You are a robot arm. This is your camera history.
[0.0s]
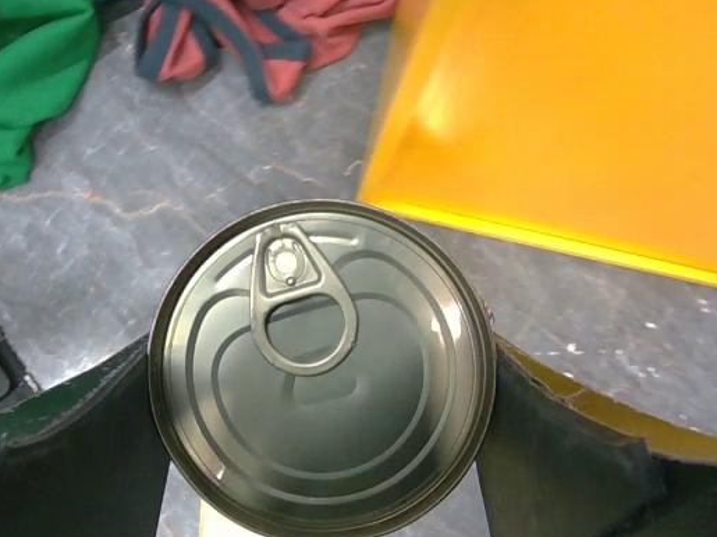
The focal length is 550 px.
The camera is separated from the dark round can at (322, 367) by 115 mm.
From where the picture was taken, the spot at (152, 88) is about 471 mm away.
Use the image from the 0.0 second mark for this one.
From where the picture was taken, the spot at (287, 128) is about 478 mm away.
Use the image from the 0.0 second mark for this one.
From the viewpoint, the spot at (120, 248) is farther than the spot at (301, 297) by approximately 330 mm.
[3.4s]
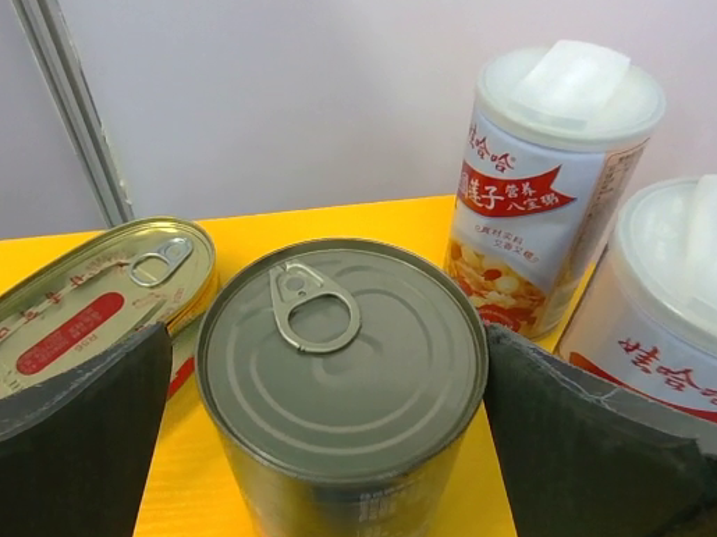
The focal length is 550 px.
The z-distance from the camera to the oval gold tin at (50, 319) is 224 mm.
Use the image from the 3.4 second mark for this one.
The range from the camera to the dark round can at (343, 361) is 136 mm.
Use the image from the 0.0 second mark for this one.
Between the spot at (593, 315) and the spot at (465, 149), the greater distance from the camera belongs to the spot at (593, 315).
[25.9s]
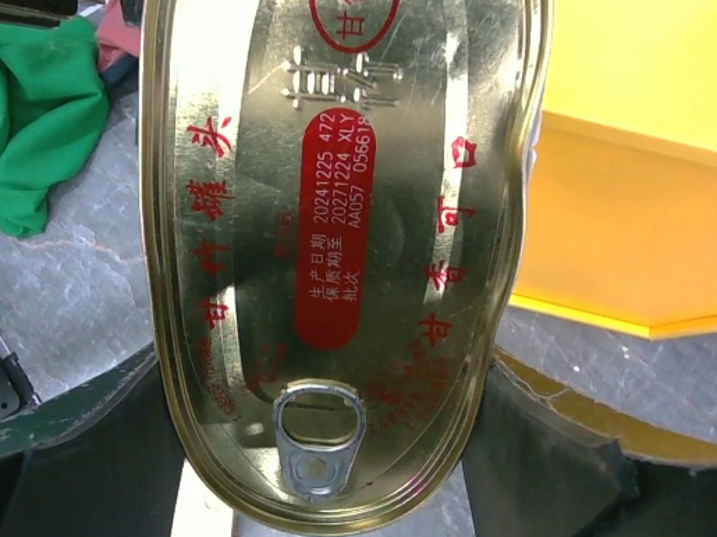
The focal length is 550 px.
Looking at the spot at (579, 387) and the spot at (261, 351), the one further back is the spot at (579, 387).
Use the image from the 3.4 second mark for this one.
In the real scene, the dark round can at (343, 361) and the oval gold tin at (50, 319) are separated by 156 mm, point to point.
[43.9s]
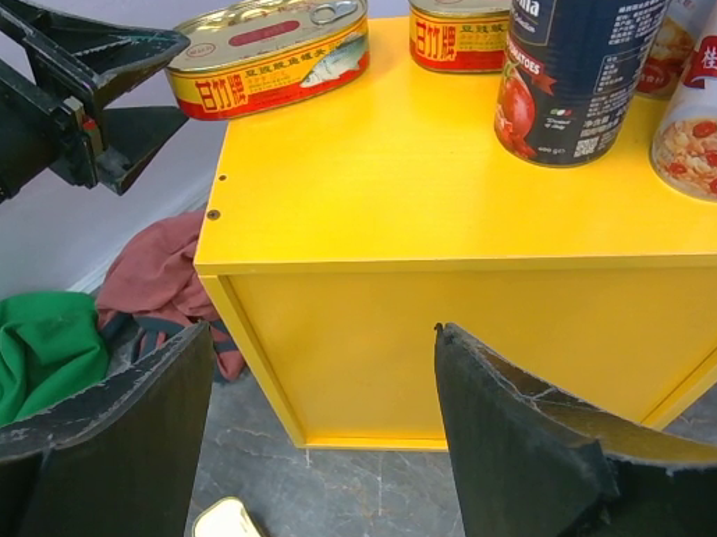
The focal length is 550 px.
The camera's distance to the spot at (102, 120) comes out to 315 mm.
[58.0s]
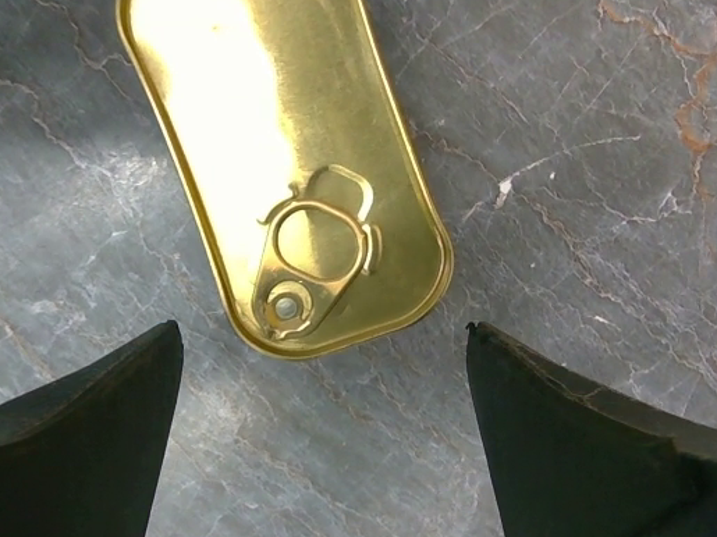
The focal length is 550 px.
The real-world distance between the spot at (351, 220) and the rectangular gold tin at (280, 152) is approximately 23 mm.
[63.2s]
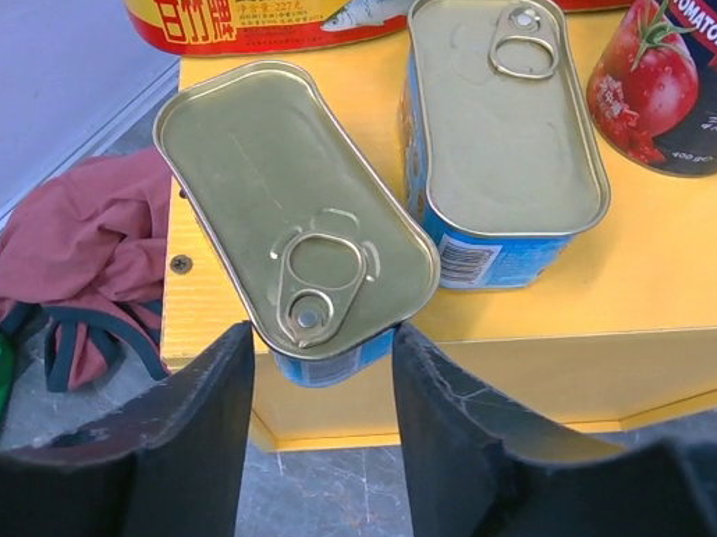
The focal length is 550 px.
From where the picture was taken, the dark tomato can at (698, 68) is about 187 mm away.
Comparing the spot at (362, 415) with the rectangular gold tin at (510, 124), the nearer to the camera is the rectangular gold tin at (510, 124).
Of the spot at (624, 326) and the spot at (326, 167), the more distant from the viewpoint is the spot at (624, 326).
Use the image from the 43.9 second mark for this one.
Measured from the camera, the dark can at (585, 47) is 264 mm away.
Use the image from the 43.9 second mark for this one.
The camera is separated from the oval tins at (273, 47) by 355 mm.
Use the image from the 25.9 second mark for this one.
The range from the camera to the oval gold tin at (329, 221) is 99 mm.
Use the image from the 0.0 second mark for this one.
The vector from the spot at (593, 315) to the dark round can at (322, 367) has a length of 424 mm.
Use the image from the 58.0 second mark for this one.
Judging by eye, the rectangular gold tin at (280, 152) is 125 mm from the camera.
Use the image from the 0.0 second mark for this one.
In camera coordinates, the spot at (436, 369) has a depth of 116 mm.
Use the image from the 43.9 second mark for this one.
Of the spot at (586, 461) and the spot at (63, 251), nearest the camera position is the spot at (586, 461).
